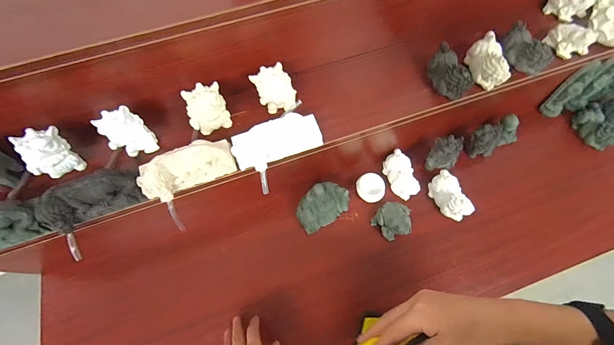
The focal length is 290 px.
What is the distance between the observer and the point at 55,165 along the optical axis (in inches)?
20.45

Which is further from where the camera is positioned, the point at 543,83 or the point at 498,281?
the point at 543,83

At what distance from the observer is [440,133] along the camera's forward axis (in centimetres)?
76.9

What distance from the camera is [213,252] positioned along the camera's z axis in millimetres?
719

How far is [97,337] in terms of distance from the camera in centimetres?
62.5

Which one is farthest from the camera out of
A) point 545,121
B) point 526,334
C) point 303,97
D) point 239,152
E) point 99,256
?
point 545,121

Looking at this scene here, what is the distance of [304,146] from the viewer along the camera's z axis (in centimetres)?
56.5

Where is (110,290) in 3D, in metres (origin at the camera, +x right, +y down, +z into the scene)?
(-0.460, 0.277, 0.668)

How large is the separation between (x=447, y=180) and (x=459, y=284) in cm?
23.7

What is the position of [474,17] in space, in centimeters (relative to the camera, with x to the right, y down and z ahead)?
(41.1, -38.1, 69.9)

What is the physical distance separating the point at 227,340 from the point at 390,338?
354mm

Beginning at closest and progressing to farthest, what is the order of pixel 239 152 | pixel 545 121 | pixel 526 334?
pixel 526 334
pixel 239 152
pixel 545 121

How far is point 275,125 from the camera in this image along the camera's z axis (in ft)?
1.762

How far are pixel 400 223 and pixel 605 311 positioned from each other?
0.351 metres

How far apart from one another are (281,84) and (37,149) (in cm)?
44.1

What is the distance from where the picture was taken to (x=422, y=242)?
680 mm

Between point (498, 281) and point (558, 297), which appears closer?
point (498, 281)

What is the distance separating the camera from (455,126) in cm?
76.9

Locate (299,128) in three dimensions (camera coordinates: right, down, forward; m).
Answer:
(-0.014, -0.085, 0.556)

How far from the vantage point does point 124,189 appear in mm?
509

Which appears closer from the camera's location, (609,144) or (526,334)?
(526,334)

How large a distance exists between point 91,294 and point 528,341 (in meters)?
0.822

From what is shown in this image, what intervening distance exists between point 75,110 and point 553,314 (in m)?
0.859
